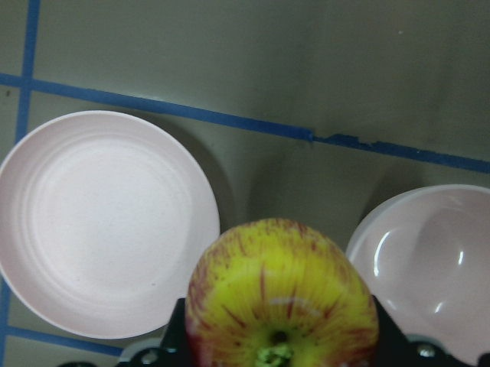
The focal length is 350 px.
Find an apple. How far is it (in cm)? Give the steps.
Pixel: (278, 298)
Edges: (187, 292), (370, 292)
Size in pixels = 370 − 187 = 183 px
True size ≈ 6.5 cm
Depth = focal length × true size / size in pixels = 350 × 6.5 / 183 = 12.4 cm
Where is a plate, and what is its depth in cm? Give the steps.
Pixel: (109, 219)
Edges: (109, 112), (109, 338)
Size in pixels = 338 − 112 = 226 px
True size ≈ 20.0 cm
Depth = focal length × true size / size in pixels = 350 × 20.0 / 226 = 31.0 cm
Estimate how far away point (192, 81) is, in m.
0.31
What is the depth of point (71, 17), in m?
0.30
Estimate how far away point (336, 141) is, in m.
0.31
